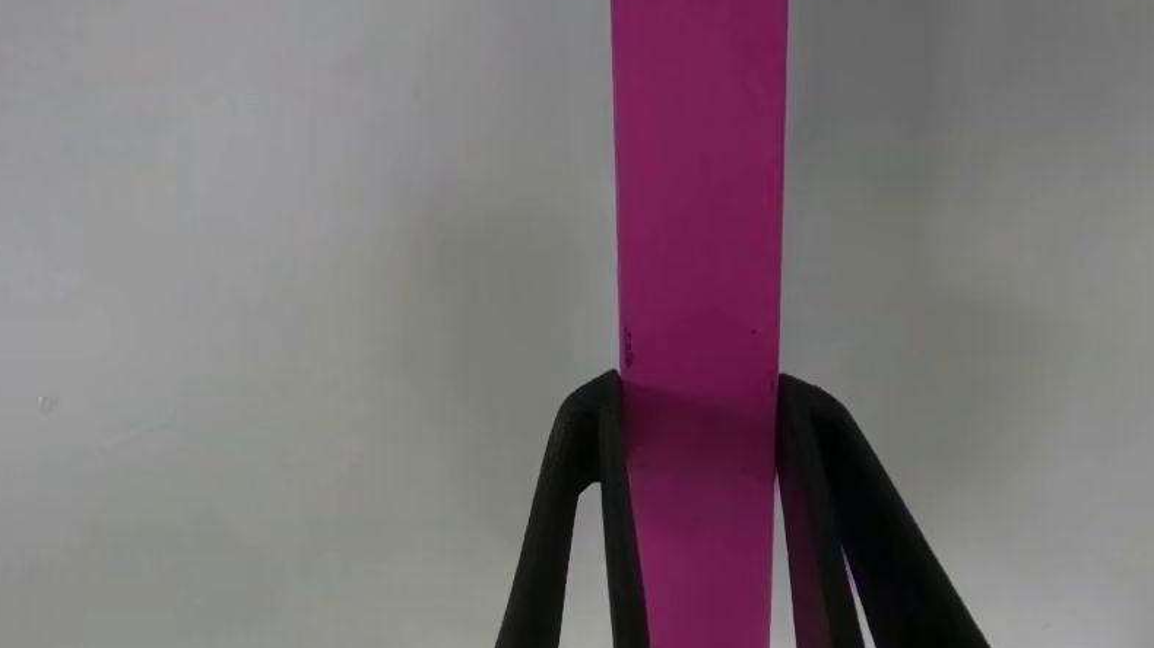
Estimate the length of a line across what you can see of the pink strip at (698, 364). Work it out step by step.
Real size ≈ 1.9 cm
Edges: (621, 364), (777, 364)
Size in the image = 777 − 621 = 156 px
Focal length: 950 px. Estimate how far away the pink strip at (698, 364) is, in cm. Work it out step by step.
Distance = focal length × real size ÷ size in the image = 950 × 1.9 ÷ 156 = 11.6 cm
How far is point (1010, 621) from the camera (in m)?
0.174
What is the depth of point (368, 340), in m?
0.154
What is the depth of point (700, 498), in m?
0.122
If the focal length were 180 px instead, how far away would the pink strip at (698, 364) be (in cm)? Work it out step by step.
Distance = focal length × real size ÷ size in the image = 180 × 1.9 ÷ 156 = 2.2 cm
